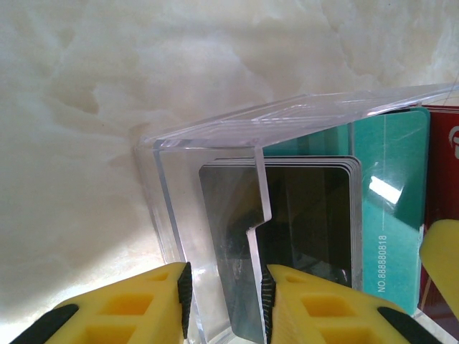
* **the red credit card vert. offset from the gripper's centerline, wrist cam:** 1.8 centimetres up
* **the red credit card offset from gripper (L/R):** 7.9 centimetres right
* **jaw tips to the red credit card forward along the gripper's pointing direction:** 1.9 centimetres
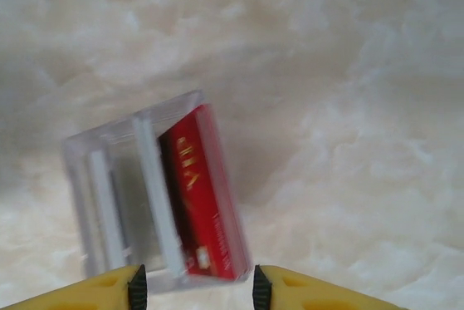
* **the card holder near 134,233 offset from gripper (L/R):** 4.7 centimetres left
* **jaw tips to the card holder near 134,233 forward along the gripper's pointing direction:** 12.4 centimetres
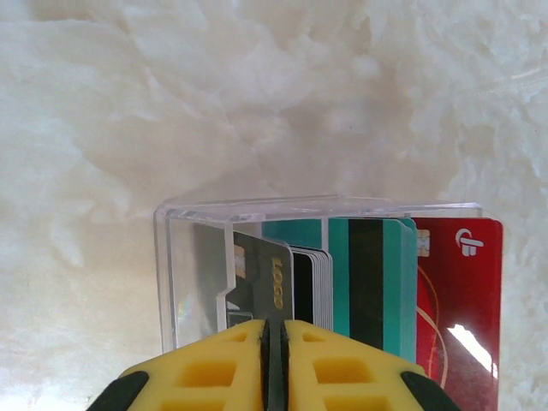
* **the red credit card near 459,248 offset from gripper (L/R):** 6.9 centimetres right
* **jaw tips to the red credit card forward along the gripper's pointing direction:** 3.8 centimetres
